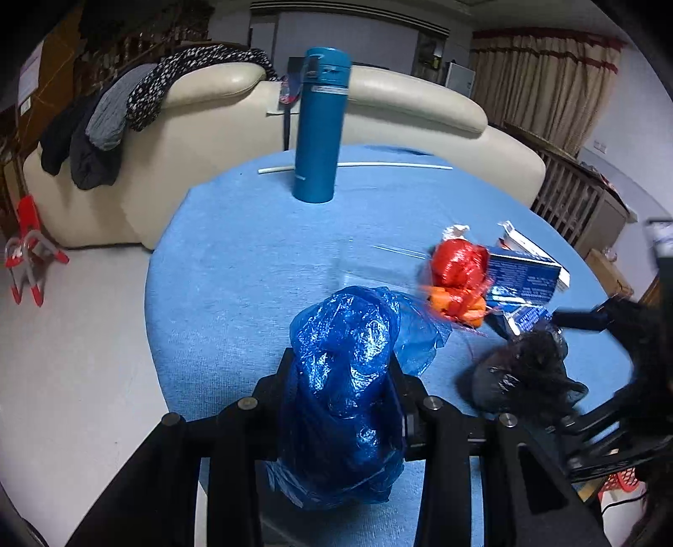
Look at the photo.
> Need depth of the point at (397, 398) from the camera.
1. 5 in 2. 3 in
2
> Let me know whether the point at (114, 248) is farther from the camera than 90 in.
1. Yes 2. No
2
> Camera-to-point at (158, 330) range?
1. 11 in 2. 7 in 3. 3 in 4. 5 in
2
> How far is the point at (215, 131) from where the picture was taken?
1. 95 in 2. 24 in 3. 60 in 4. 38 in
2
